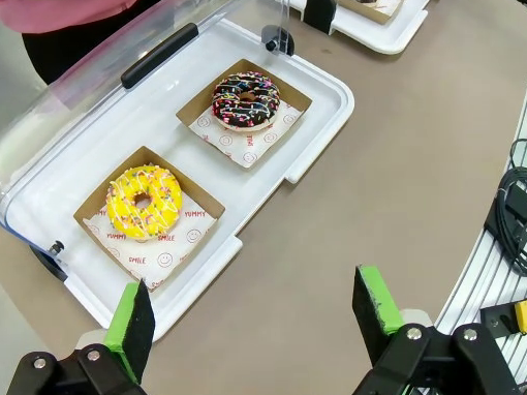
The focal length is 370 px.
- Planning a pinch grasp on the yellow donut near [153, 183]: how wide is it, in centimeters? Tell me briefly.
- Approximately 9.2cm.
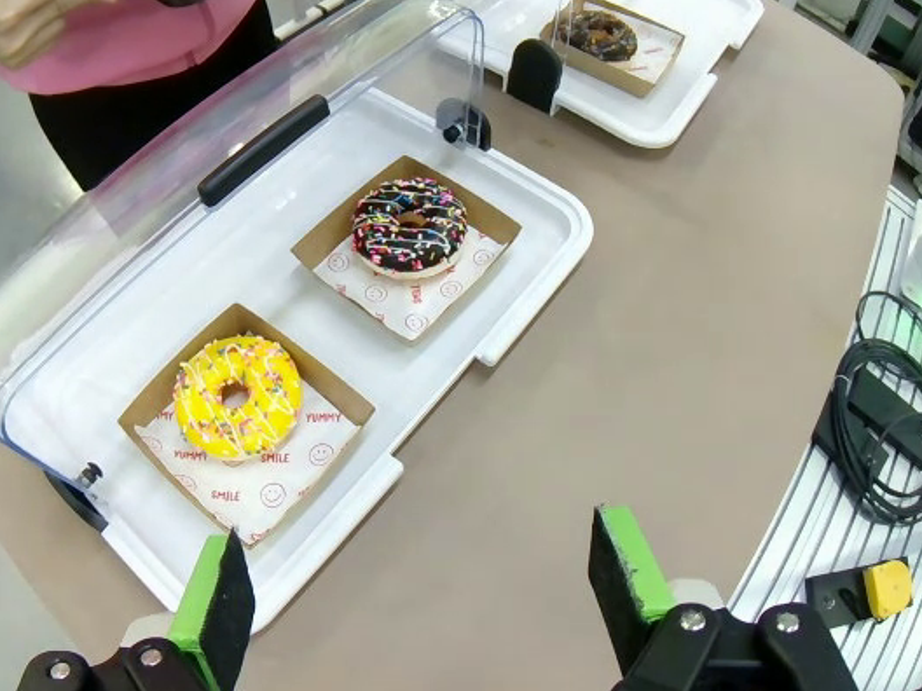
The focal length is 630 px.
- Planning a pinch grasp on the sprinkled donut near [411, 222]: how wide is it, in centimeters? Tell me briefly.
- Approximately 9.0cm.
